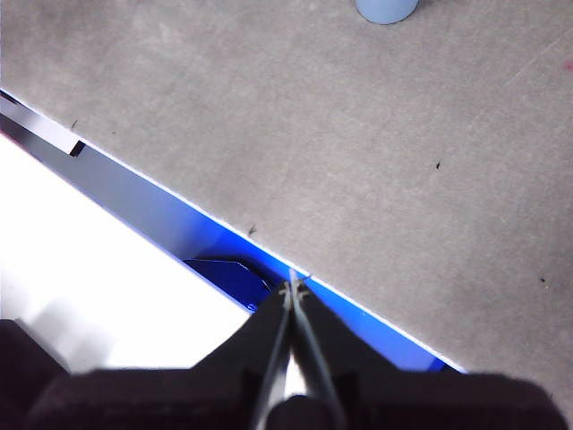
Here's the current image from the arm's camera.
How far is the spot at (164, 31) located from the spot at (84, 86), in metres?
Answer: 0.100 metres
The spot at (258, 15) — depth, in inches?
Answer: 15.8 inches
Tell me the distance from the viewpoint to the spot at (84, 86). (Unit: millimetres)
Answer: 422 millimetres
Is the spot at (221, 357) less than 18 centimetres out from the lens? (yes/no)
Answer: yes
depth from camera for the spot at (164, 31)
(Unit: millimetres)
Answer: 419 millimetres
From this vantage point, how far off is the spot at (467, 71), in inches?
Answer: 13.6 inches
